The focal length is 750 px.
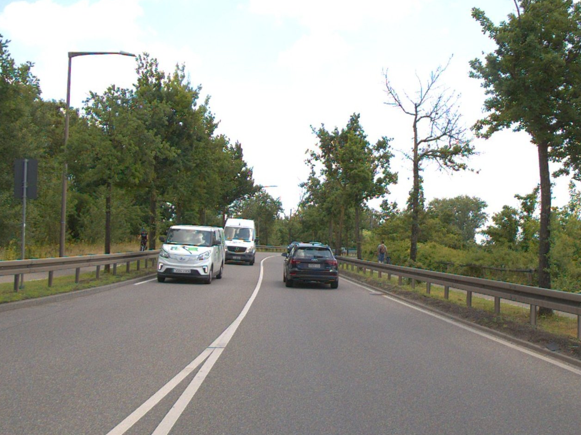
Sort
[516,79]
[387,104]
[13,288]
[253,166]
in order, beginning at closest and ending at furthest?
[516,79], [13,288], [387,104], [253,166]

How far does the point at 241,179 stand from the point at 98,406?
67.3 meters

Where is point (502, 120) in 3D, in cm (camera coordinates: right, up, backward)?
(488, 212, -1694)

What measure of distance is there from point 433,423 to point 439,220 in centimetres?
5159

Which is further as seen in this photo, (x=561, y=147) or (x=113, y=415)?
(x=561, y=147)

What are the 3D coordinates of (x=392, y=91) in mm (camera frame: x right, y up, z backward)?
(3652, 4280, -26471)

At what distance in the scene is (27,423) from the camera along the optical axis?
621 cm

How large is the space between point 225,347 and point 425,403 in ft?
13.6

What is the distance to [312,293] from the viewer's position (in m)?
21.7

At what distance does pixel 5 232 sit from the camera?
103 ft

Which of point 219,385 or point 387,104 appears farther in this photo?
point 387,104

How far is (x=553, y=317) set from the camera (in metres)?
14.3

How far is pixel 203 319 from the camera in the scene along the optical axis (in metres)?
14.2

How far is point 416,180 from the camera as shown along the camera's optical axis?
27.0 metres

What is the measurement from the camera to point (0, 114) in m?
15.1

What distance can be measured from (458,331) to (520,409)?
6070 millimetres

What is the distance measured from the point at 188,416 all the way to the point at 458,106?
2204 centimetres

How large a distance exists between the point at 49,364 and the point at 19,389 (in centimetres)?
145

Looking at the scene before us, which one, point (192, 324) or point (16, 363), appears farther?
point (192, 324)

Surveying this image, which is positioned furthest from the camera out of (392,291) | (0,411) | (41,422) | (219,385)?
(392,291)

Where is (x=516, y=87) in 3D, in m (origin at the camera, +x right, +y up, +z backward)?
(4.36, 2.40, -14.20)

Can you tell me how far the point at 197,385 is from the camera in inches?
307

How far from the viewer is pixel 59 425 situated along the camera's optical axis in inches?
240
